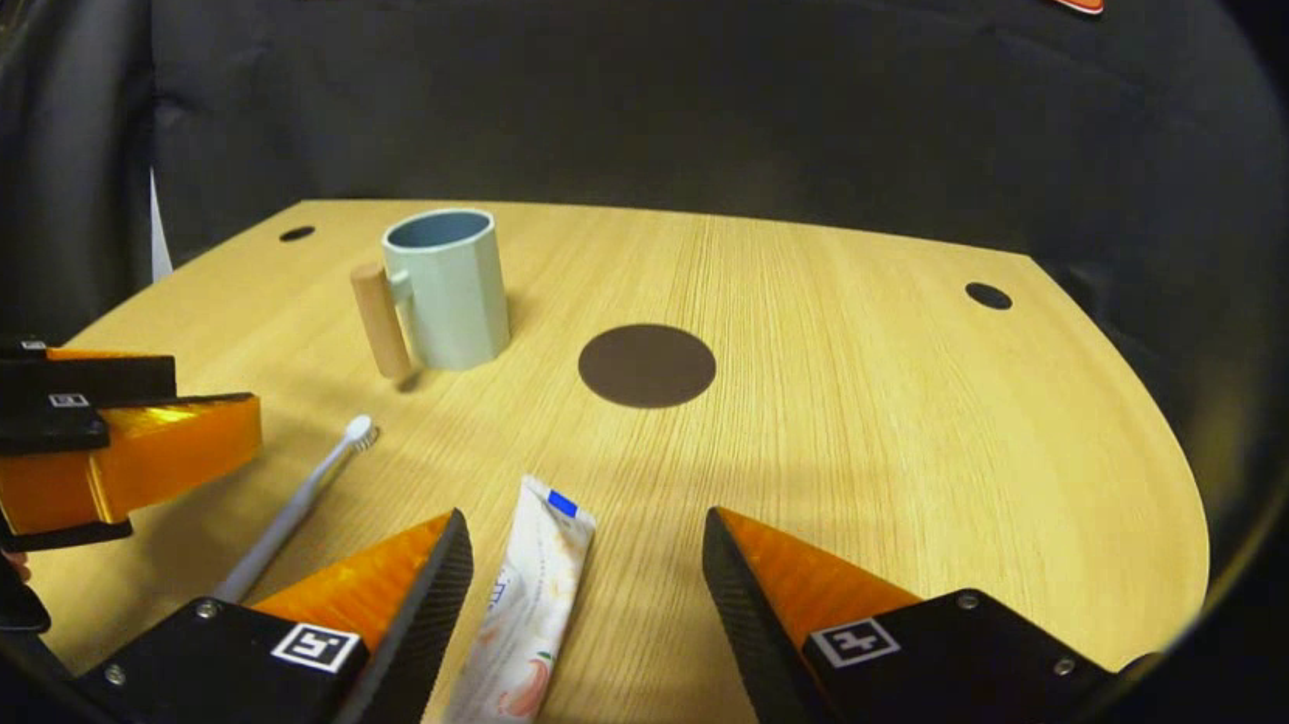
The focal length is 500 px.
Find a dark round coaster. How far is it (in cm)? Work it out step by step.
Location: (646, 365)
Endpoints: (579, 367), (715, 367)
Size in pixels = 715 - 579 = 136 px
True size ≈ 9.1 cm
Distance = focal length * true size / size in pixels = 500 * 9.1 / 136 = 33.5 cm
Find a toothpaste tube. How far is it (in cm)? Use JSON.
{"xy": [520, 622], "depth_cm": 15.8}
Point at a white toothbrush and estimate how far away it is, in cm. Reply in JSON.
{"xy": [295, 506], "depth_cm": 21.9}
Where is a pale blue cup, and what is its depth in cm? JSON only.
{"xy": [447, 287], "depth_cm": 30.2}
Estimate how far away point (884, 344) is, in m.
0.319
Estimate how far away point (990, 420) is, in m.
0.234
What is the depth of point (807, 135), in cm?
44.4
